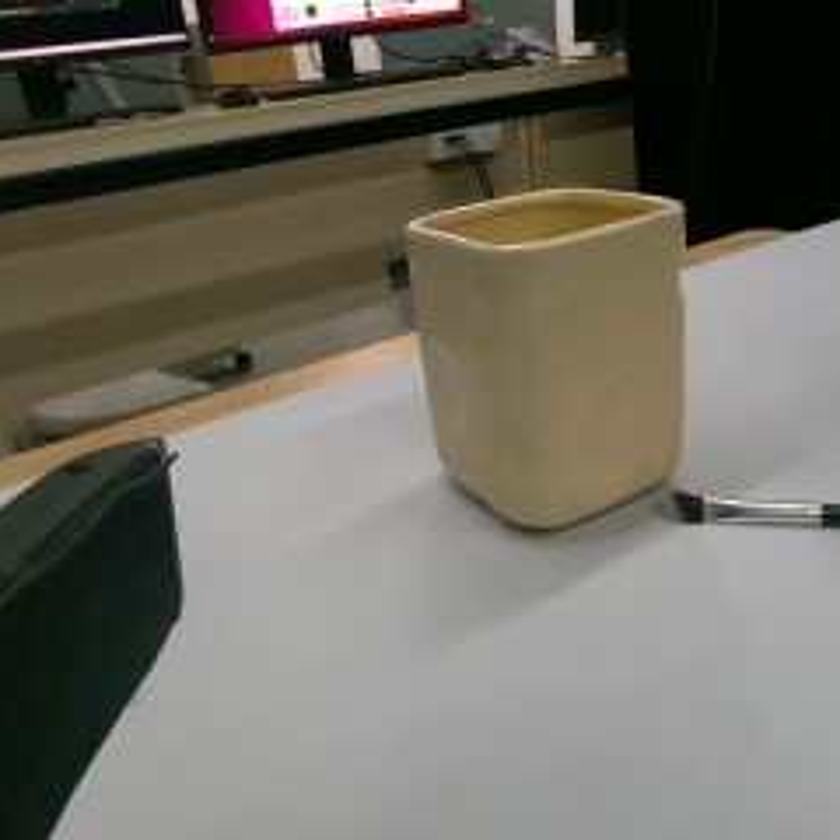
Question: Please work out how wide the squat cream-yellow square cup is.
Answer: 9.6 cm.

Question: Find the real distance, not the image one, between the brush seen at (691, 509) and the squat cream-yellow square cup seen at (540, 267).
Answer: 11.1 cm.

